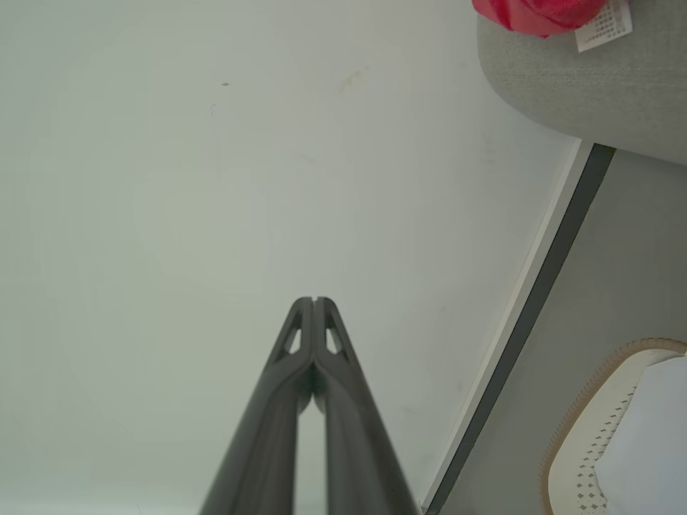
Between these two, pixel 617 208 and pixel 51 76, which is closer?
pixel 51 76

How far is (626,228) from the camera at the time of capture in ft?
1.802

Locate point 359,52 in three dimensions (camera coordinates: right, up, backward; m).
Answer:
(0.019, 0.268, -0.477)

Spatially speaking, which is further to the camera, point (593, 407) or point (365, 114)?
point (365, 114)

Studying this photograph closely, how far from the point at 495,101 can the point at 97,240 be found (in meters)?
0.640

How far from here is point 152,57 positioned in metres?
0.449

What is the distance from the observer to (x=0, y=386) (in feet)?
2.033

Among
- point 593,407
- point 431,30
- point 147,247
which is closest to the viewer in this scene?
point 593,407

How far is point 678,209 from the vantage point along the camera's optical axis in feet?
1.567

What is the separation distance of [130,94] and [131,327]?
1.282 ft

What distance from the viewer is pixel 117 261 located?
0.550 metres

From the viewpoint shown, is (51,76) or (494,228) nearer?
(51,76)

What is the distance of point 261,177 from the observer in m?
0.526

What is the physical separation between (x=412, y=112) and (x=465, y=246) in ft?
0.775

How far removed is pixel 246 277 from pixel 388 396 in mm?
401

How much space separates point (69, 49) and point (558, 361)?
900 mm

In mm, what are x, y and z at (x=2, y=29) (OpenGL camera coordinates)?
(-433, 294, -410)

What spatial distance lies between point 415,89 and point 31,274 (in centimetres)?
67.8

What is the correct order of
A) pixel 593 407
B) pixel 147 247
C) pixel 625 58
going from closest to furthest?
pixel 625 58 < pixel 593 407 < pixel 147 247

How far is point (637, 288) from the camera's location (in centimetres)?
51.9

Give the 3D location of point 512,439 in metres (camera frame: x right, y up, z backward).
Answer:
(0.353, -0.381, -0.716)

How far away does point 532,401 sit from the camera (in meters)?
0.684

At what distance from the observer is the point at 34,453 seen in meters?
0.702
